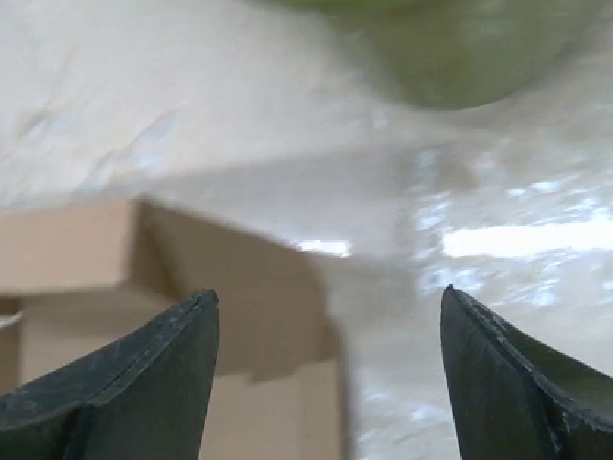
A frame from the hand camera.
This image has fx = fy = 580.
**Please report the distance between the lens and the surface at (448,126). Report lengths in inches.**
About 11.4 in from the camera.

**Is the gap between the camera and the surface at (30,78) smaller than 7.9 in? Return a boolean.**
false

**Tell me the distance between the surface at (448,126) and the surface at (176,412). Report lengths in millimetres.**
Approximately 221 mm.

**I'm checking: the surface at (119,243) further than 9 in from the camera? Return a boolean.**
false

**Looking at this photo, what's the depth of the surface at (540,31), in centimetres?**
It's 21.1 cm away.

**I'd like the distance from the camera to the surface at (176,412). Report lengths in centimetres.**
11.0 cm from the camera.

